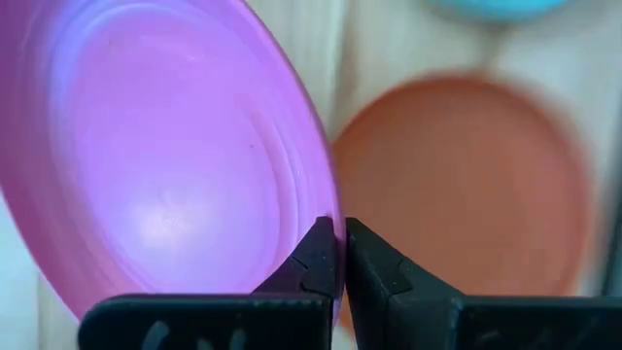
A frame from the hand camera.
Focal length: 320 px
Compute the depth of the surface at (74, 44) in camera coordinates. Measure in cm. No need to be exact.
14 cm

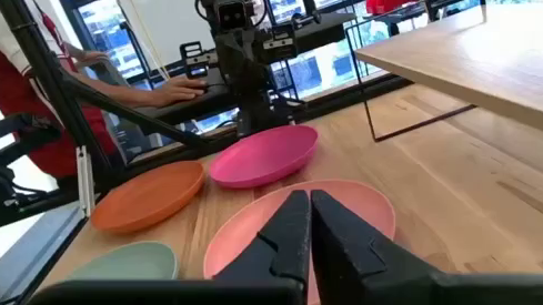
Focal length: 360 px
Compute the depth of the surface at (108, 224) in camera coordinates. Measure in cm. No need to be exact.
58 cm

